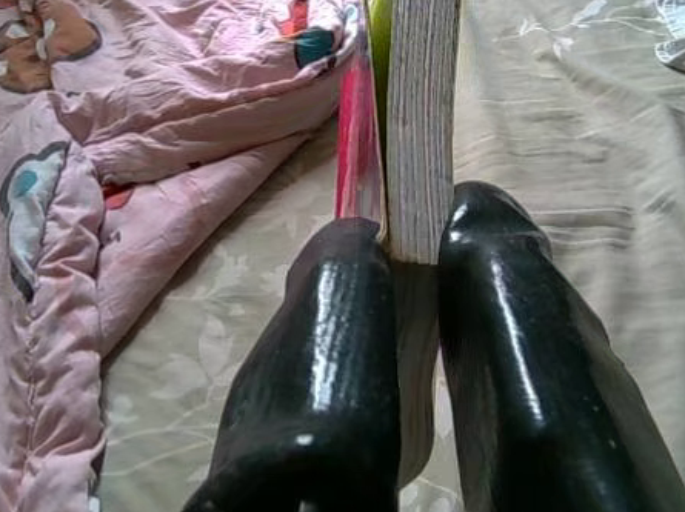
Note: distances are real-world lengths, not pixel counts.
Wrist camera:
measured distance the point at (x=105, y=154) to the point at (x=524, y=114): 14.4 in.
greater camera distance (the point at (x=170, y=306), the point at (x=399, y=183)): The point at (x=170, y=306).
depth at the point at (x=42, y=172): 18.4 in.
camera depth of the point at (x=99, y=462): 15.0 in.
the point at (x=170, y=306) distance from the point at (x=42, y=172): 5.6 in.
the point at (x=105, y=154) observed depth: 20.6 in.
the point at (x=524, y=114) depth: 20.7 in.
